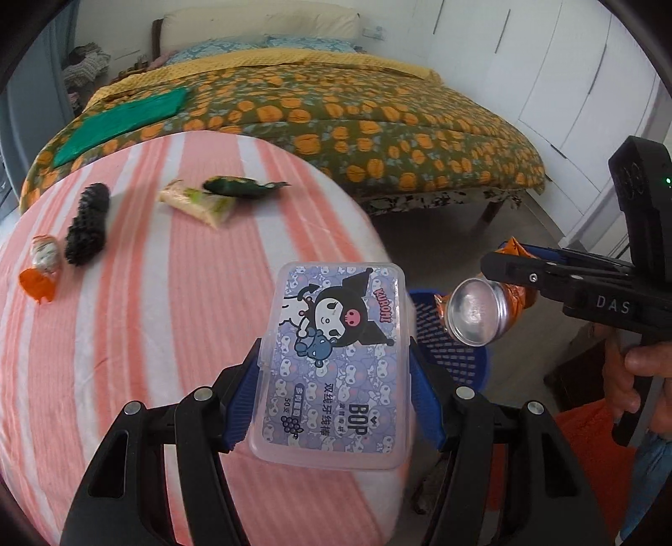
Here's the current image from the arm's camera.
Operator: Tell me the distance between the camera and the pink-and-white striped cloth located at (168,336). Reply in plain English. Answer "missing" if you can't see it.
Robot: The distance between the lens and the pink-and-white striped cloth located at (168,336) is 0.155m.
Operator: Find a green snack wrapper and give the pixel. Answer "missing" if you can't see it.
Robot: (240,187)
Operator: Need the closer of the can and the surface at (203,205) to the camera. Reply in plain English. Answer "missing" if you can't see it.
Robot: In the depth comparison of the can and the surface at (203,205), the closer one is the can.
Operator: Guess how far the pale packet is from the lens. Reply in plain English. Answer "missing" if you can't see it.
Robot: The camera is separated from the pale packet by 0.211m.
